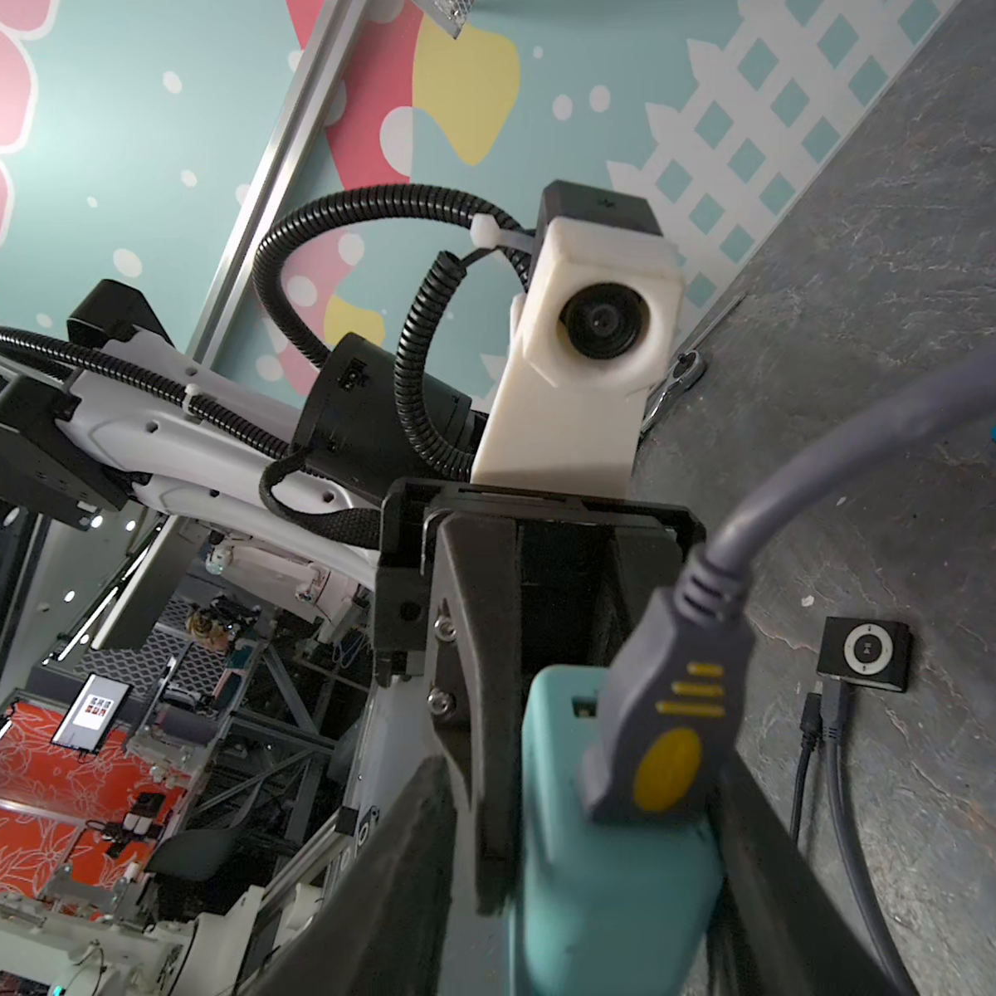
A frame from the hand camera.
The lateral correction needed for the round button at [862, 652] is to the right.
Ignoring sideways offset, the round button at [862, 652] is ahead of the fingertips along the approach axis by one hundred forty-seven millimetres.
